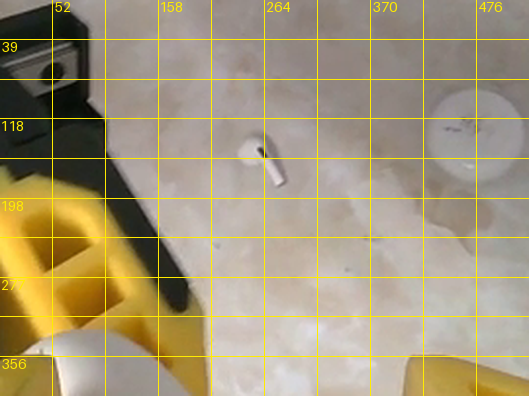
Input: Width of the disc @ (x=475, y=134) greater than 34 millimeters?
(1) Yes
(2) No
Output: 1
